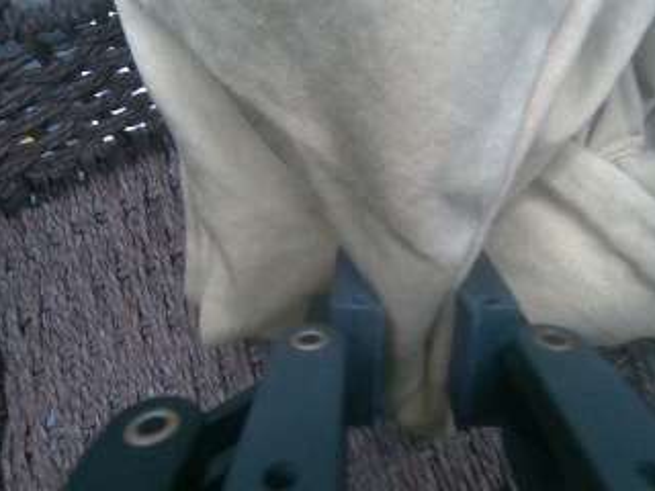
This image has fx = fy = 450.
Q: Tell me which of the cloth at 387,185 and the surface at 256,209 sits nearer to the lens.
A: The cloth at 387,185.
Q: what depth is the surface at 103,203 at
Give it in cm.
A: 19.6 cm.
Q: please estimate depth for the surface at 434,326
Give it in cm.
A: 8.5 cm.
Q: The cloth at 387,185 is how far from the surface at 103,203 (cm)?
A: 16.0 cm.
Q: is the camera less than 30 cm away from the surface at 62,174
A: Yes.
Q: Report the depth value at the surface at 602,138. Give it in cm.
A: 9.8 cm.
